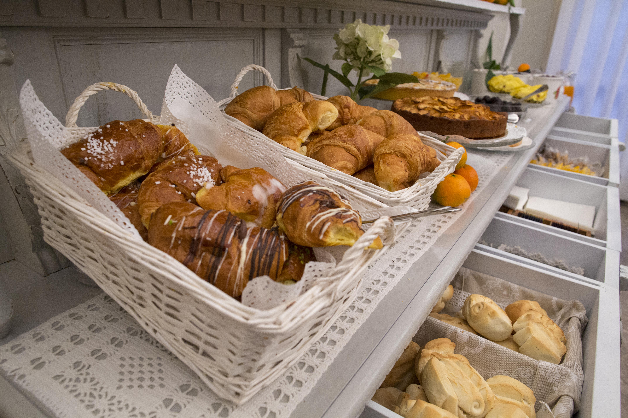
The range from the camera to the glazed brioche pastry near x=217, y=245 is 17.5 inches.
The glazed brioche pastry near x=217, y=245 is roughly 2.6 inches across.
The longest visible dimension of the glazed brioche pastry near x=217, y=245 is 5.2 inches.
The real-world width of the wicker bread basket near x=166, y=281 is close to 13.0 inches.
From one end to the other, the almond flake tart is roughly 10.1 inches.
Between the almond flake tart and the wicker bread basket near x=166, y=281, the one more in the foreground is the wicker bread basket.
